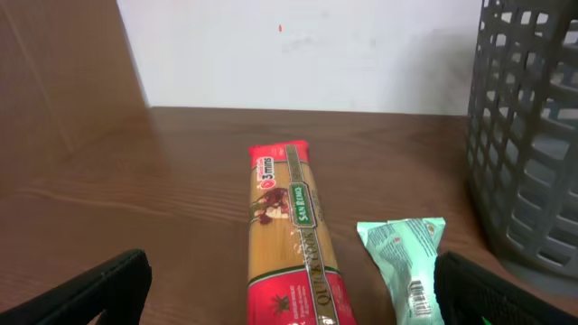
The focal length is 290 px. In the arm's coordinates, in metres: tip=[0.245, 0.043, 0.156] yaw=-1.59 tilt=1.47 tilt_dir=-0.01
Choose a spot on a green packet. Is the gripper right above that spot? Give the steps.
Green packet: at (400, 240)
Where the gripper would land: below the image
Offset right in the image ≈ 0.091 m
Offset up in the image ≈ 0.122 m
Image right, in the arm's axes = (cos(yaw), sin(yaw)) = (cos(-1.59), sin(-1.59)) = (-0.019, -1.000)
Image up, in the arm's axes = (-sin(yaw), cos(yaw)) = (1.000, -0.019)
Move = offset right · image right + offset up · image up = 0.091 · (-0.019, -1.000) + 0.122 · (1.000, -0.019) = (0.120, -0.093) m
Target = tip + move = (0.245, 0.043) + (0.120, -0.093) = (0.365, -0.050) m
Distance to move = √(0.120² + (-0.093)²) = 0.152 m
Lined up (within 0.02 m)? 0.152 ≥ 0.02, so no
